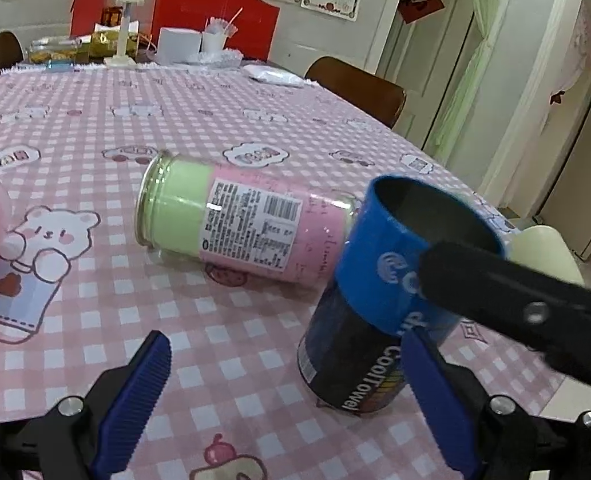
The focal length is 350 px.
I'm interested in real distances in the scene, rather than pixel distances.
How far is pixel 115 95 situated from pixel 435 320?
1.861 feet

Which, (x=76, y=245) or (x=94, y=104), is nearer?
(x=76, y=245)

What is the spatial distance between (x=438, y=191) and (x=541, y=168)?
3.329 m

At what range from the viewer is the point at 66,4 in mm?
809

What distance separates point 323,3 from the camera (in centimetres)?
123.8

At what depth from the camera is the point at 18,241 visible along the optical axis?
0.197 meters

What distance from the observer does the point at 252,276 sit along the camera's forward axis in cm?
24.5

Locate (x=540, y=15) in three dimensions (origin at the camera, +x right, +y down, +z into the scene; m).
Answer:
(1.483, -1.334, 1.399)

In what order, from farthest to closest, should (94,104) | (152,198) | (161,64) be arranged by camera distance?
(161,64) → (94,104) → (152,198)

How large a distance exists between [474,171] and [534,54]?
0.899 metres

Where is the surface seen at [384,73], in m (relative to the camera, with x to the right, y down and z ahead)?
(0.635, -1.167, 2.239)

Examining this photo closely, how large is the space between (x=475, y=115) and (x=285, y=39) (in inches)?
55.67

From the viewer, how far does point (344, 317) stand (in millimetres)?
146

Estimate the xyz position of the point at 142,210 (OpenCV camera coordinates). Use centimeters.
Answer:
(-9.4, -1.8, 20.2)

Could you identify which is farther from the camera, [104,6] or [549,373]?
[104,6]

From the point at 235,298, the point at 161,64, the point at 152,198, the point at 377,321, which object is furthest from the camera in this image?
the point at 161,64

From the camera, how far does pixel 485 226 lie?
148 millimetres

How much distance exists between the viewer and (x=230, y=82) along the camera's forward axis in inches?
27.69

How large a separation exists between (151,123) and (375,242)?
1.295ft

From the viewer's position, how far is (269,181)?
21.9 centimetres

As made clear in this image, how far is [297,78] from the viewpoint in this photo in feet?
2.666

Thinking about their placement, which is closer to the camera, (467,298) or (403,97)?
(467,298)

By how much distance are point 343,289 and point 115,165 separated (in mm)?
278
